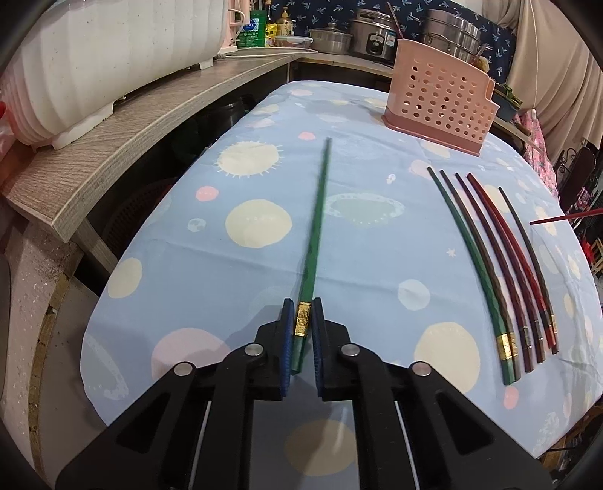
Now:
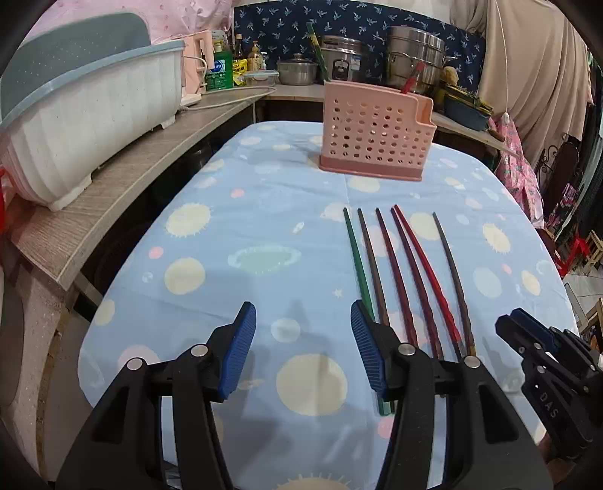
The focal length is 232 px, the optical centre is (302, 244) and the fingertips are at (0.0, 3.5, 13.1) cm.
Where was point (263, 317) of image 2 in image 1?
[383, 278]
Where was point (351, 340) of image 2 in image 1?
[476, 306]
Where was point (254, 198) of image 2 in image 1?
[330, 143]
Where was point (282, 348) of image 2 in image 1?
[413, 317]
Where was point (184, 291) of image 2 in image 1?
[262, 243]
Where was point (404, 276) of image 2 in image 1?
[498, 242]
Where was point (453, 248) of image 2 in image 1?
[522, 223]
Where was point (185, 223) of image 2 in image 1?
[245, 161]
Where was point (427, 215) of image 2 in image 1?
[495, 188]
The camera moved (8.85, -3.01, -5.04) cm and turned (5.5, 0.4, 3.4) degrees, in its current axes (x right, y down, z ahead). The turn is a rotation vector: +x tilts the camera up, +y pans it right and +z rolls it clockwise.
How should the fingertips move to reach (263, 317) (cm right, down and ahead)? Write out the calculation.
Same point in image 1: (383, 278)
Lens distortion: small
Corrected for the turn = (383, 278) rotated by (-5.5, -0.4, -3.4) degrees = (385, 296)
Parallax in x = 385 - 263 = 122 px
Pixels from centre = 385 - 302 = 83 px
Depth = (focal length × move right - pixels from centre × move ahead) / parallax = (232 × 8.85 - 83 × (-5.04)) / 122 = (2053.2 - (-418.32)) / 122 = 2471.52 / 122 = 20.3 cm
Right of the camera ≈ -3.6 cm
Down from the camera ≈ 6.6 cm
From the fingertips = (right, down, depth) - fingertips = (-3.6, 6.6, 20.3) - (0.0, 3.5, 13.1) = (-3.6, 3.1, 7.2) cm
Between the fingers? no
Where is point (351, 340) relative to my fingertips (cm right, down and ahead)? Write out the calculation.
Same point in image 1: (476, 306)
Lens distortion: too large to triangulate
Depth ≈ 17.9 cm
Right of the camera ≈ 4.1 cm
Down from the camera ≈ 8.0 cm
From the fingertips = (right, down, depth) - fingertips = (4.1, 8.0, 17.9) - (0.0, 3.5, 13.1) = (4.1, 4.5, 4.8) cm
Between the fingers? no
